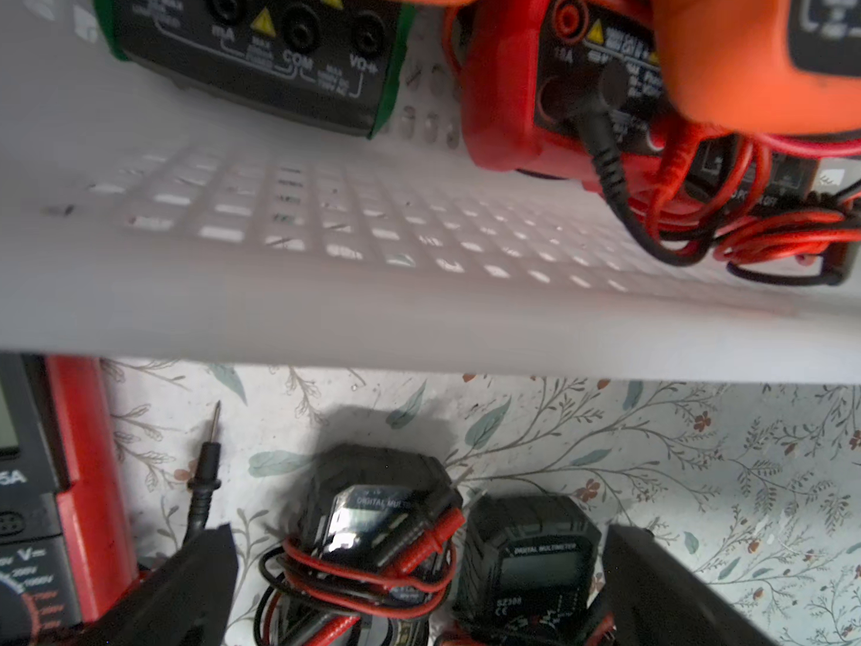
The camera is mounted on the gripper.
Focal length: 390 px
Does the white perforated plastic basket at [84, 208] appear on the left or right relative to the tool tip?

left

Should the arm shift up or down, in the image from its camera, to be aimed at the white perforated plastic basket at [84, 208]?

up

